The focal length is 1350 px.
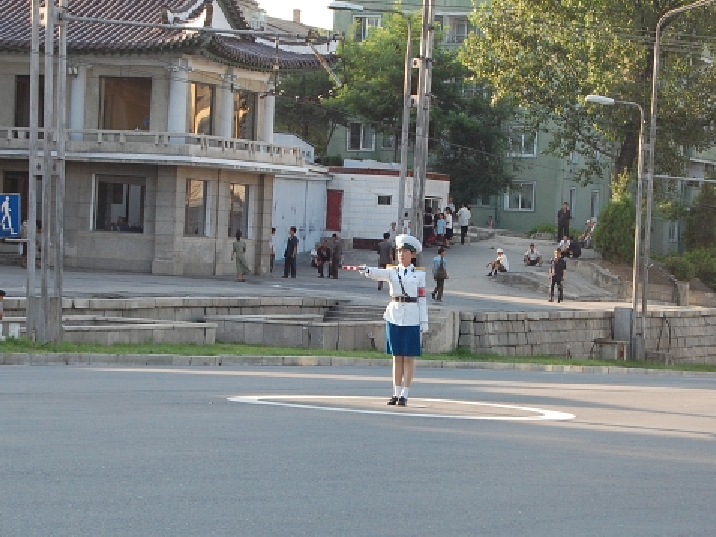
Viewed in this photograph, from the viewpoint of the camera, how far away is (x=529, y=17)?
2192 inches

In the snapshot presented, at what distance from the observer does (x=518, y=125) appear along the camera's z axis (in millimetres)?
70633

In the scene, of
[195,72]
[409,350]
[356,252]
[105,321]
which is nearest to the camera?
[409,350]

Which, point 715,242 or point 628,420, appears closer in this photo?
point 628,420

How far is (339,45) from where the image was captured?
68724mm

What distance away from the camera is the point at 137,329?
27.1 metres

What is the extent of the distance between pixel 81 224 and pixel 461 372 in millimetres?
24589

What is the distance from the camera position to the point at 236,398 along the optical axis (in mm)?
15118

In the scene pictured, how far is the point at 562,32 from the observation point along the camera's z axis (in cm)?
5456

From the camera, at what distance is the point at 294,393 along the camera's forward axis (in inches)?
636

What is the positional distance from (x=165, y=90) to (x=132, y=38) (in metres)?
2.09

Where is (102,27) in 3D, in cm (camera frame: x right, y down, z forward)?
(-866, -819, 4622)

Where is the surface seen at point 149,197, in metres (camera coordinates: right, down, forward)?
(-7.12, -2.43, 46.31)

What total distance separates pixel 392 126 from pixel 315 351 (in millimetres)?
40282

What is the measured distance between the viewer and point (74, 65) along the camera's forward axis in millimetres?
47345

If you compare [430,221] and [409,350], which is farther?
[430,221]

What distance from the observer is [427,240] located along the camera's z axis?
56167mm

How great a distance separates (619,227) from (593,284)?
294 centimetres

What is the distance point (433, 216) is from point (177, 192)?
1443 cm

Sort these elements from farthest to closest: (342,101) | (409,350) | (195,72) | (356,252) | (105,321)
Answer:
(342,101) → (356,252) → (195,72) → (105,321) → (409,350)

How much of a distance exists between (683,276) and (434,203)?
11.7 metres

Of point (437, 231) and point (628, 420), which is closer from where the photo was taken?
point (628, 420)

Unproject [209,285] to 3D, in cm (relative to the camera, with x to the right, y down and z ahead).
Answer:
(-441, 51, 4023)
